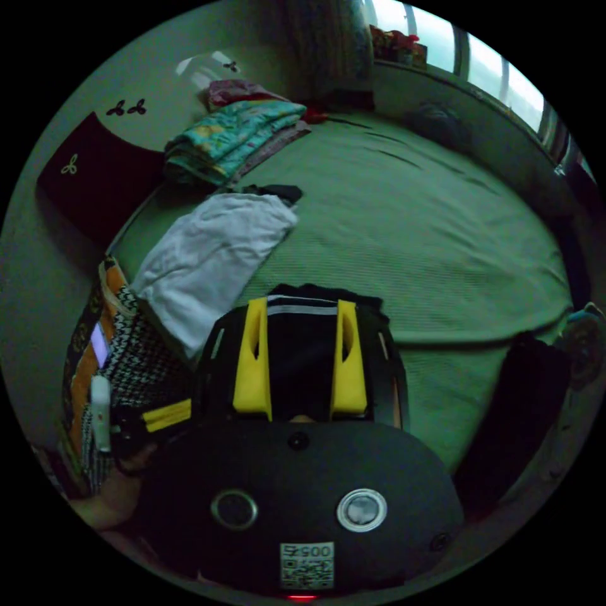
Estimate the true distance between point (179, 295) and point (384, 161). Answer in cm. Round it.
80 centimeters
Estimate the true distance between point (362, 292) and point (318, 255). Answer in cm. Round it.
12 centimeters
Estimate the true distance between point (353, 216) and point (444, 274). Answer in cm. Round it.
25 centimeters
depth of point (444, 274)
Answer in cm. Round it.
32 centimeters
In this picture, how far from the camera is point (353, 216)? Answer in cm. Round it.
39 centimeters
